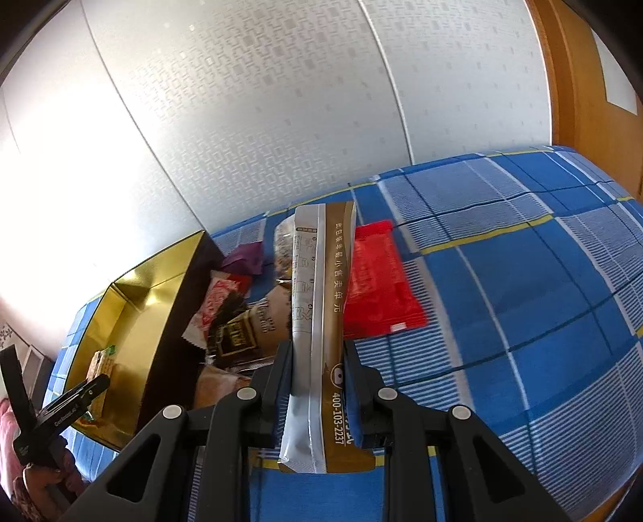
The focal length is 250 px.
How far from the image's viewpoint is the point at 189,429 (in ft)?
0.20

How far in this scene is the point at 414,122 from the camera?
1.009 ft

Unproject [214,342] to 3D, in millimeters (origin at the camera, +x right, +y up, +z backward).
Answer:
(-87, -54, -194)

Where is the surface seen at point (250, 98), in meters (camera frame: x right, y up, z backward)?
(-0.097, 0.263, -0.279)

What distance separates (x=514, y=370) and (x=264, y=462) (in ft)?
0.57

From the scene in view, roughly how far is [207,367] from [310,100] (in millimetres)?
356

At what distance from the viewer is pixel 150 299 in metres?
0.34

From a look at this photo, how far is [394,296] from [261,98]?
12.80 inches

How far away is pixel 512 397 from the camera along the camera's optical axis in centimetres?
10.1

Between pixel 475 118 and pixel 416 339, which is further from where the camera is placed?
pixel 475 118

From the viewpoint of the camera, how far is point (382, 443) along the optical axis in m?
0.07

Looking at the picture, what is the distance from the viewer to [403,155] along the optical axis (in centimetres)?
35.0

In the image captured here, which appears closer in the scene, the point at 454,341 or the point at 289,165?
the point at 454,341

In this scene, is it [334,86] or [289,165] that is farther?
[289,165]

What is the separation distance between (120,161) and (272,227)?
0.34 m

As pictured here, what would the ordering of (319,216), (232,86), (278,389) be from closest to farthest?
(278,389) → (319,216) → (232,86)

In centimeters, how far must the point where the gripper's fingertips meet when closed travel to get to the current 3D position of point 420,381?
7.0

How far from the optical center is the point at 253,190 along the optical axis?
0.39 metres

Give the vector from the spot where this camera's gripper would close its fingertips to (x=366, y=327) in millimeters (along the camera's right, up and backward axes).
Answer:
(34, 2, -43)

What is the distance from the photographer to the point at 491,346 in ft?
0.42

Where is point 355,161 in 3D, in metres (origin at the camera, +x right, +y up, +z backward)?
(0.062, 0.189, -0.359)

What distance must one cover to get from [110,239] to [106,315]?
213mm

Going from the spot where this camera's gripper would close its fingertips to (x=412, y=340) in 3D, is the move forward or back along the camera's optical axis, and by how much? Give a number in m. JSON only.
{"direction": "forward", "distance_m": 0.028}

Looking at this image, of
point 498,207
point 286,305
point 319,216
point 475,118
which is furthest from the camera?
point 475,118

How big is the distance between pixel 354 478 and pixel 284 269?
19.2cm

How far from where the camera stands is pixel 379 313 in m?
0.17

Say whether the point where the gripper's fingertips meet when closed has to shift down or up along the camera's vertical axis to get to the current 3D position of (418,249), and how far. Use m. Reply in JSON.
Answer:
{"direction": "up", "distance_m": 0.064}
